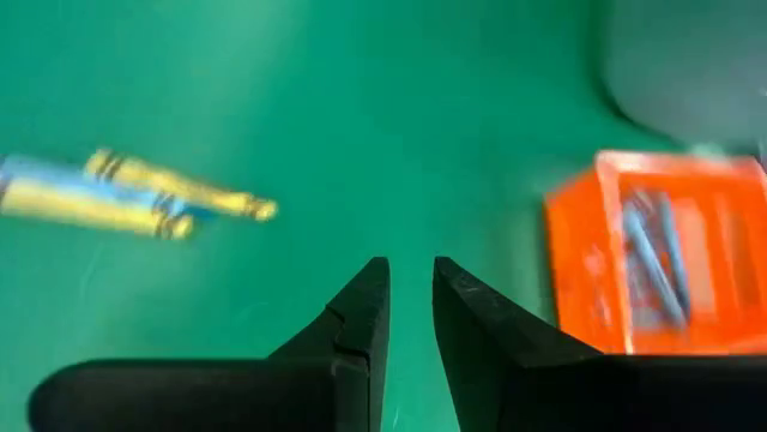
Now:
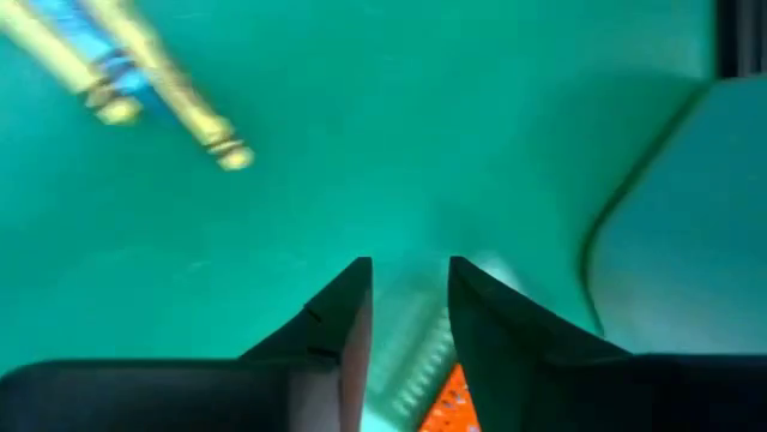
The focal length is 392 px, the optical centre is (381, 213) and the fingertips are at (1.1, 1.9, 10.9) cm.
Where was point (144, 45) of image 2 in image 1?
[170, 182]
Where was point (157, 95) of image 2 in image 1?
[195, 205]
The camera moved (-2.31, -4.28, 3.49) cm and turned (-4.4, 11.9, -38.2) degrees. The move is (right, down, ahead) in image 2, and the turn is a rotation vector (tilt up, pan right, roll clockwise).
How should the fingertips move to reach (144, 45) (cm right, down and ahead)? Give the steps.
Same point in image 1: (170, 182)
Lens distortion: small
Without the rotation = (170, 182) rotated by (4.4, -11.9, 38.2) degrees = (140, -26)
Shift in y = -26 - 45 = -71 px
Pixels from centre = -26 - 213 = -239 px
Depth = (focal length * move down - pixels from centre * move ahead) / shift = (392 * (-4.28) - (-239) * 3.49) / (-71) = (-1677.76 - (-834.11)) / (-71) = -843.65 / (-71) = 11.9 cm
Right of the camera = (x - centre x) * depth / focal length = (144 - 381) * 11.9 / 392 = -7.2 cm
Down from the camera = (y - centre y) * depth / focal length = (45 - 213) * 11.9 / 392 = -5.1 cm
Offset = (right, down, depth) - fingertips = (-7.2, -5.1, 11.9) - (1.1, 1.9, 10.9) = (-8.3, -7.0, 1.0) cm
Between the fingers? no
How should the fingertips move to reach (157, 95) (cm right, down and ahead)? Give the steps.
Same point in image 1: (195, 205)
Lens distortion: small
Without the rotation = (195, 205) rotated by (4.4, -11.9, 38.2) degrees = (149, 15)
Shift in y = 15 - 95 = -80 px
Pixels from centre = 15 - 213 = -198 px
Depth = (focal length * move down - pixels from centre * move ahead) / shift = (392 * (-4.28) - (-198) * 3.49) / (-80) = (-1677.76 - (-691.02)) / (-80) = -986.74 / (-80) = 12.3 cm
Right of the camera = (x - centre x) * depth / focal length = (157 - 381) * 12.3 / 392 = -7.0 cm
Down from the camera = (y - centre y) * depth / focal length = (95 - 213) * 12.3 / 392 = -3.7 cm
Offset = (right, down, depth) - fingertips = (-7.0, -3.7, 12.3) - (1.1, 1.9, 10.9) = (-8.1, -5.6, 1.4) cm
Between the fingers? no
